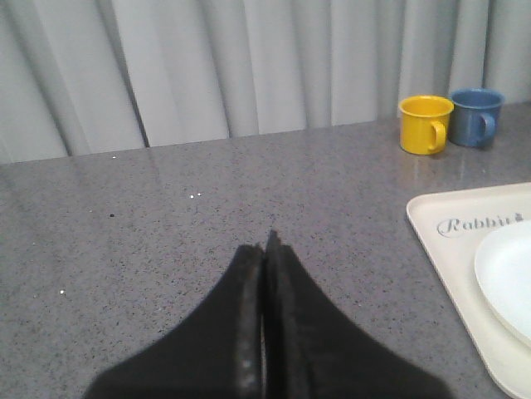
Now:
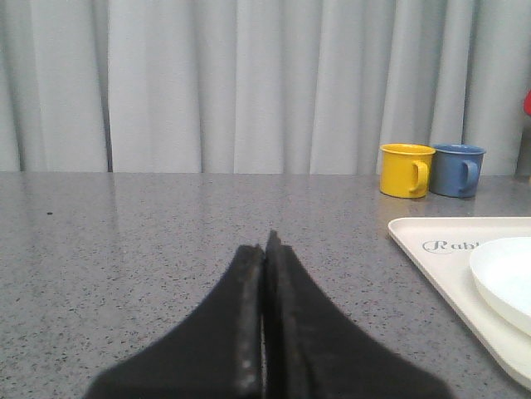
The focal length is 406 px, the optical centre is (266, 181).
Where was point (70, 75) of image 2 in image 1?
[89, 62]
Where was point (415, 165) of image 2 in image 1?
[433, 127]
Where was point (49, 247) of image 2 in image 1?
[122, 258]
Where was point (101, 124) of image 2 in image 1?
[128, 103]
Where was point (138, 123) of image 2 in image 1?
[163, 98]
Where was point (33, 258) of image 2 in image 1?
[114, 274]
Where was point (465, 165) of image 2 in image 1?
[482, 119]
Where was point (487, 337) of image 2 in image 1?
[481, 343]
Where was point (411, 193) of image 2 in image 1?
[430, 151]
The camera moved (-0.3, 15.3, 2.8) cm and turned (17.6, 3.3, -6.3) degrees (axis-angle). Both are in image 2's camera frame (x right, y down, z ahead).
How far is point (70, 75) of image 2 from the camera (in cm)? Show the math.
Match in image 1: (89, 62)
Lens distortion: small
Without the rotation = (89, 62) rotated by (-17.6, -3.3, 6.3) degrees = (77, 169)
Parallax in y = 169 - 75 = 94 px
Pixels from centre = 169 - 181 = -12 px
Depth = (focal length × move down - pixels from centre × move ahead) / parallax = (406 × 15.3 - (-12) × 2.8) / 94 = (6211.8 - (-33.6)) / 94 = 6245.4 / 94 = 66.4 cm
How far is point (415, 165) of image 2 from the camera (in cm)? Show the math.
Match in image 1: (433, 127)
Lens distortion: small
Without the rotation = (433, 127) rotated by (-17.6, -3.3, 6.3) degrees = (406, 270)
Parallax in y = 270 - 165 = 105 px
Pixels from centre = 270 - 181 = 89 px
Depth = (focal length × move down - pixels from centre × move ahead) / parallax = (406 × 15.3 - 89 × 2.8) / 105 = (6211.8 - 249.2) / 105 = 5962.6 / 105 = 56.8 cm
